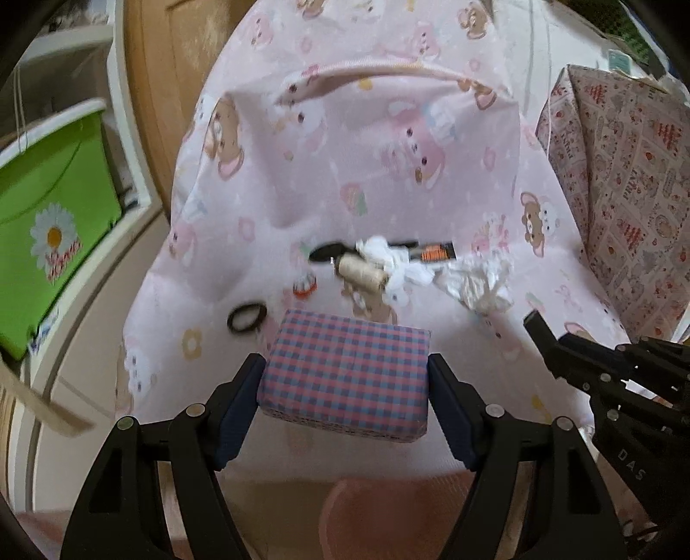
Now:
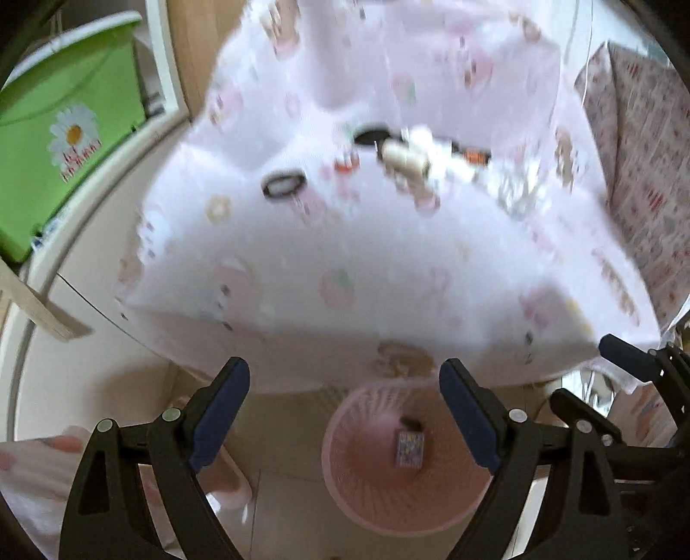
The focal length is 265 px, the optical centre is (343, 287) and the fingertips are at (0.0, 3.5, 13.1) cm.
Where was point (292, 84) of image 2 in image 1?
[243, 205]
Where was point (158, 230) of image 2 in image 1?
[141, 365]
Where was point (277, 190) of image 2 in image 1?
[240, 325]
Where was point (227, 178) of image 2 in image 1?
[195, 310]
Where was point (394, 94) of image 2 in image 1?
[344, 205]
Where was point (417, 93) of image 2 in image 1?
[368, 201]
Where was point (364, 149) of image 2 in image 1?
[321, 267]
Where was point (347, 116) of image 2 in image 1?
[301, 234]
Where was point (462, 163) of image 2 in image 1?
[420, 266]
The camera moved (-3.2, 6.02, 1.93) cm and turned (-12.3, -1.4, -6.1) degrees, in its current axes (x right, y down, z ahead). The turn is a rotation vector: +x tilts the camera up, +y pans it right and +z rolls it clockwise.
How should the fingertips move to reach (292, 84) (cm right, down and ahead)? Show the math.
In image 1: (243, 205)
Lens distortion: too large to triangulate
Depth by eye ≈ 20.0 cm
Right of the camera ≈ -5.0 cm
Down from the camera ≈ -19.9 cm
Offset = (right, down, depth) - fingertips = (-5.0, -19.9, 20.0) - (0.0, 3.5, 13.1) = (-5.0, -23.4, 6.9) cm
Between the fingers? no
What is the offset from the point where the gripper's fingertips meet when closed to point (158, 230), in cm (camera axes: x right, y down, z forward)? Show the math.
In image 1: (141, 365)
Lens distortion: too large to triangulate
Depth by eye ≈ 18.6 cm
Right of the camera ≈ -16.1 cm
Down from the camera ≈ -4.9 cm
Offset = (right, down, depth) - fingertips = (-16.1, -4.9, 18.6) - (0.0, 3.5, 13.1) = (-16.1, -8.4, 5.5) cm
Between the fingers? no
